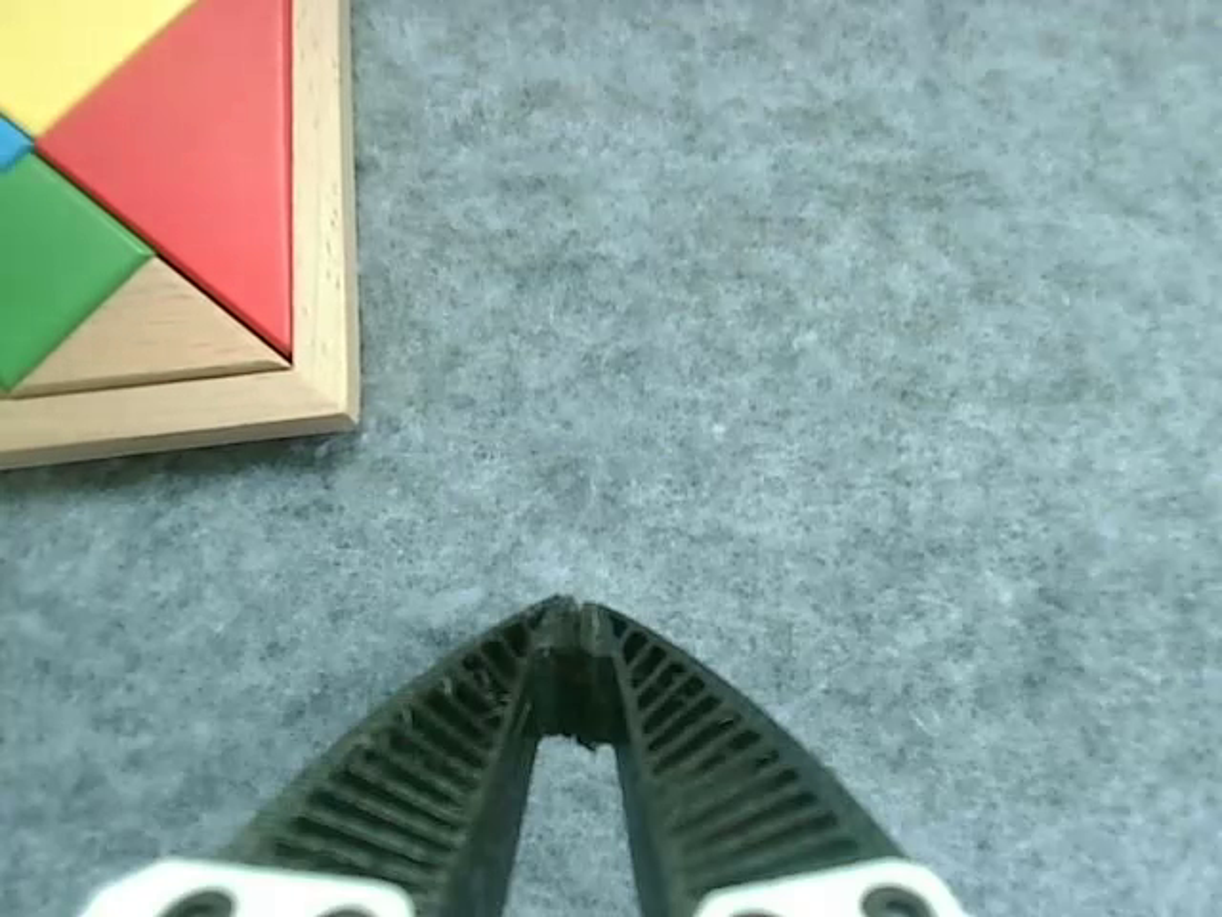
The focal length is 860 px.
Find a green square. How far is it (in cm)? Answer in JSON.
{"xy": [65, 253], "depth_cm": 15.8}
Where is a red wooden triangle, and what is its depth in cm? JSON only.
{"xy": [180, 142], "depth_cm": 16.5}
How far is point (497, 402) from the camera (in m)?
0.161
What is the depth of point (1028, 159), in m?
0.177
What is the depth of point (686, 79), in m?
0.182
